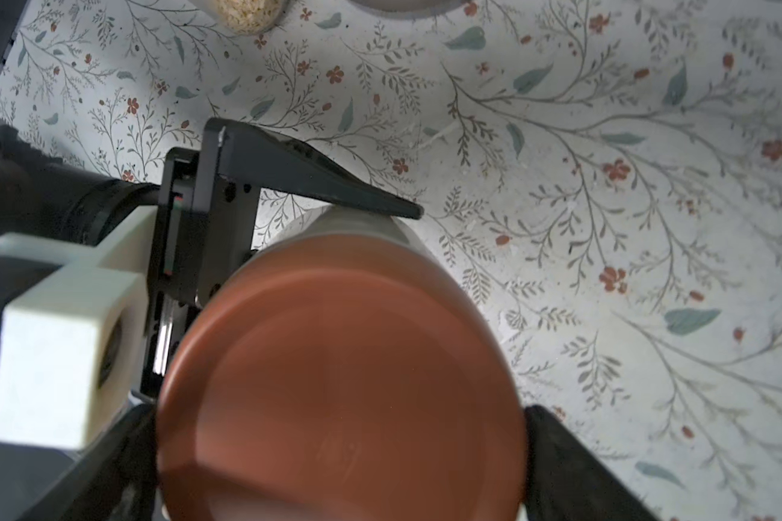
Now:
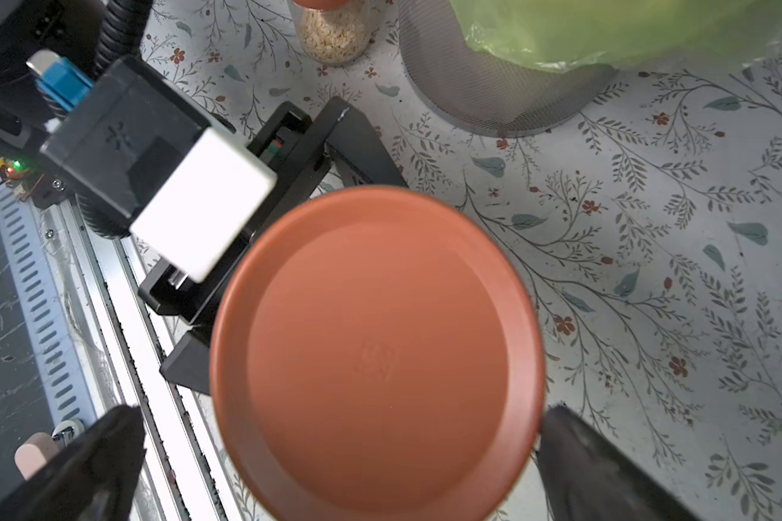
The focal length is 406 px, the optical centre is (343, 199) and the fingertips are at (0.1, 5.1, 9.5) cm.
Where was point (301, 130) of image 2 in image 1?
[193, 174]
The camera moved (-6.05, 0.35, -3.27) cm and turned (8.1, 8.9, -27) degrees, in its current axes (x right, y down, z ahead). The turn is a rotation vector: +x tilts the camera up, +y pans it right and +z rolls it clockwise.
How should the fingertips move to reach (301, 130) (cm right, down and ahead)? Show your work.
Same point in image 1: (193, 174)
Lens distortion: small
With the camera's turn undone = (193, 174) rotated by (-8.1, -8.9, 27) degrees = (137, 145)
Disparity in x = 137 − 301 = -164 px
Pixels from centre = 137 − 343 = -206 px
Depth = (focal length × move right − pixels from centre × move ahead) ÷ disparity = (406 × (-6.05) − (-206) × (-3.27)) ÷ (-164) = (-2456.3 − 673.62) ÷ (-164) = -3129.92 ÷ (-164) = 19.1 cm
Right of the camera ≈ -2.0 cm
Down from the camera ≈ -3.0 cm
Offset = (right, down, depth) − fingertips = (-2.0, -3.0, 19.1) − (0.1, 5.1, 9.5) = (-2.1, -8.1, 9.6) cm
Between the fingers? no
